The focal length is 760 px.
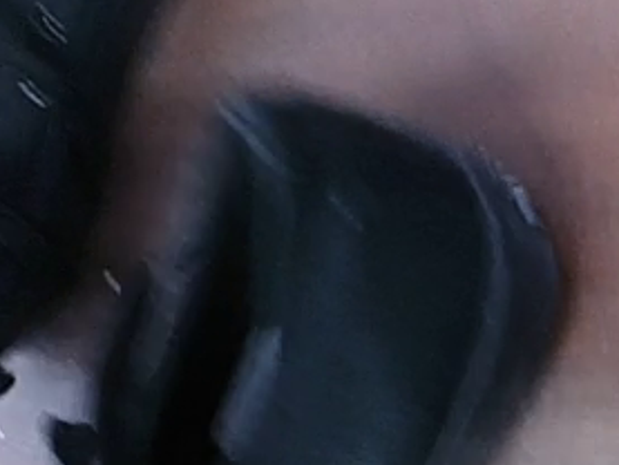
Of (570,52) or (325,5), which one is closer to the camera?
(570,52)

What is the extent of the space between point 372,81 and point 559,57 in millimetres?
53

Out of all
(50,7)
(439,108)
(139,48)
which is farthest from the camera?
(139,48)

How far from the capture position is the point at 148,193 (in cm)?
25.5

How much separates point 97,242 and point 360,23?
0.130 meters

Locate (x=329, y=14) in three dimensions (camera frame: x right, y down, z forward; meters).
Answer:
(0.005, -0.062, 0.212)

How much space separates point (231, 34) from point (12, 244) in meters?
0.104

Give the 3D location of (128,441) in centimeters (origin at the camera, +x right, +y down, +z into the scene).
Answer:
(-3.8, 4.3, 15.0)

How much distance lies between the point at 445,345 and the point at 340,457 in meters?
0.029

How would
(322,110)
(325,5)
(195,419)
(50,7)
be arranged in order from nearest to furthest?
(322,110), (195,419), (325,5), (50,7)

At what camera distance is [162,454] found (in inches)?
5.83

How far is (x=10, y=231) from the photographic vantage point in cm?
25.0

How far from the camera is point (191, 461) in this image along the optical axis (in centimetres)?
14.8

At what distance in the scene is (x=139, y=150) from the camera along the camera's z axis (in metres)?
0.263

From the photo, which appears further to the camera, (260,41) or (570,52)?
(260,41)

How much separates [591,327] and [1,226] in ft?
0.640

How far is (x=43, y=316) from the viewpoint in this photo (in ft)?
0.897

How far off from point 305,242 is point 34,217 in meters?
0.163

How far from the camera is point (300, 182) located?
0.117m

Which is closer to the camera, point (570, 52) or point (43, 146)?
point (570, 52)

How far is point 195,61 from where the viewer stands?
24.8cm

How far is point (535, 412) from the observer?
157 millimetres

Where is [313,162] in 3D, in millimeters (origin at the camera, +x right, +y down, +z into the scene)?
(1, -11, 118)
